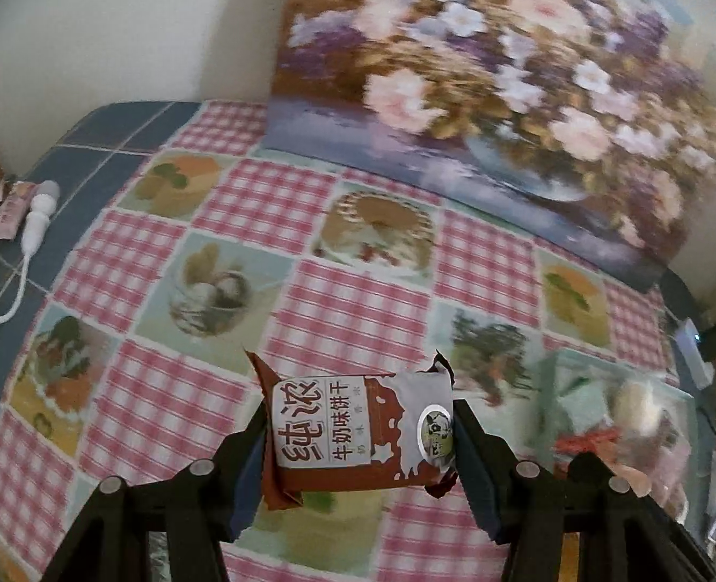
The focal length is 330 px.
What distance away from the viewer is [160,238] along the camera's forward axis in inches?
11.45

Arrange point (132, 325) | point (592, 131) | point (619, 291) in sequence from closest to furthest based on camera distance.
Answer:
point (132, 325)
point (592, 131)
point (619, 291)

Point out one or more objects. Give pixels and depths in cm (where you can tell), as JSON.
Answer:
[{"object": "checked tablecloth", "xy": [259, 207], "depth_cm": 32.7}, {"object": "tray", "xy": [560, 368]}, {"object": "flower painting", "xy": [506, 94], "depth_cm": 28.0}]

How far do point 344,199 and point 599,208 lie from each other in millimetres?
317

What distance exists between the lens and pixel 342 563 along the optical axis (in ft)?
0.564

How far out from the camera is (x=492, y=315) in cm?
30.1

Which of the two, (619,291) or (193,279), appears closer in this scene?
(193,279)

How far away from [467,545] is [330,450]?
20.0cm

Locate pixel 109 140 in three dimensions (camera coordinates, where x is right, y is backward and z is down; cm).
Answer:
(-39.5, -37.4, -25.0)

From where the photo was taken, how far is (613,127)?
25.7 cm

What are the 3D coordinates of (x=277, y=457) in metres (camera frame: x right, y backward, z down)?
(-0.024, -0.087, 0.049)

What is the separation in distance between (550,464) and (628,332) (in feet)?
0.824

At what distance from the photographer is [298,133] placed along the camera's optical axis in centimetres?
36.5

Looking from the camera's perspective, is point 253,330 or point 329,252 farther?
point 329,252

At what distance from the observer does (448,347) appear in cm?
27.6

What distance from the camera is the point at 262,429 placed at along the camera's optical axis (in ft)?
0.288

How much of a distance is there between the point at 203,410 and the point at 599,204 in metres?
0.476

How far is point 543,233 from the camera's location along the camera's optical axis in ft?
1.222
